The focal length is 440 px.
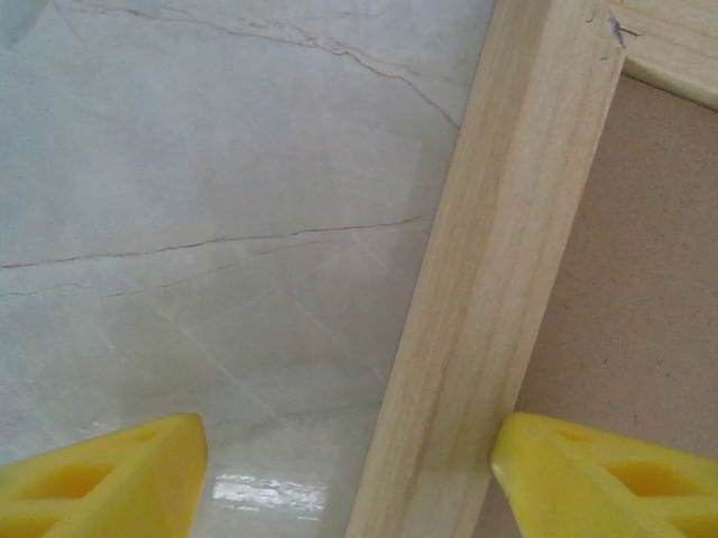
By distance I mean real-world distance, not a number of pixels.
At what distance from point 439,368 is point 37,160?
0.316ft

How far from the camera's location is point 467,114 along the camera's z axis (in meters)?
0.10

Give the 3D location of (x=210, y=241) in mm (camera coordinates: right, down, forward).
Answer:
(-31, -6, 97)

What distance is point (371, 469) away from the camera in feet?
0.35

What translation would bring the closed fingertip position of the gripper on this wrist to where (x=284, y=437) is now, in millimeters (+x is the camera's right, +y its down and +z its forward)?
(-18, 6, 15)

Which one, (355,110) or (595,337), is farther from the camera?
(595,337)

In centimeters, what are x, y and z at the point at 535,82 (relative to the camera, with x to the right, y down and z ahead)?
(4.1, -4.2, 9.7)

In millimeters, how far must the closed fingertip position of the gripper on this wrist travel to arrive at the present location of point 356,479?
28

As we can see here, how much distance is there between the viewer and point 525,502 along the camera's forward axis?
86 mm

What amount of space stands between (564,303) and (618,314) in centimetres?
1.7

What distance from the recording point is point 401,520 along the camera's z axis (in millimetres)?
105

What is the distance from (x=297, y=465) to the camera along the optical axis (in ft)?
0.36

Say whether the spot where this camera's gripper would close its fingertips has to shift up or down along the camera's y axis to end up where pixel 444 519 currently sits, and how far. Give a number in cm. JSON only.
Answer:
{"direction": "down", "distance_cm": 2.5}

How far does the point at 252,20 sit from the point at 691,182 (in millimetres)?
118

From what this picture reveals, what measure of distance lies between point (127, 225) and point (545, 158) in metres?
0.09

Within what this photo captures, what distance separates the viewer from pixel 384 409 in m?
0.11

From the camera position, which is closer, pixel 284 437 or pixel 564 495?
pixel 564 495

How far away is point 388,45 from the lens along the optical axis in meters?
0.10

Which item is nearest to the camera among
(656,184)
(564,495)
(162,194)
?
(564,495)

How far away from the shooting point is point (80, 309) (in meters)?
0.09

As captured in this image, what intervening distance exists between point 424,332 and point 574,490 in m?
0.04

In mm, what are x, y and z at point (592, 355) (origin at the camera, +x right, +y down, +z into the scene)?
(66, 23, 120)

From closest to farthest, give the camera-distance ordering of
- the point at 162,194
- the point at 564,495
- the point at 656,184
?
the point at 564,495, the point at 162,194, the point at 656,184

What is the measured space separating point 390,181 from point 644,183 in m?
0.07

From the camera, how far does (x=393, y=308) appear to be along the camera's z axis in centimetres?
10.7

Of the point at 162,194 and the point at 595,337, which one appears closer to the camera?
the point at 162,194

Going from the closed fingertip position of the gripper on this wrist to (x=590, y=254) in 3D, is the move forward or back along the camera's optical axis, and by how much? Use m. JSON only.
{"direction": "forward", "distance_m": 0.023}
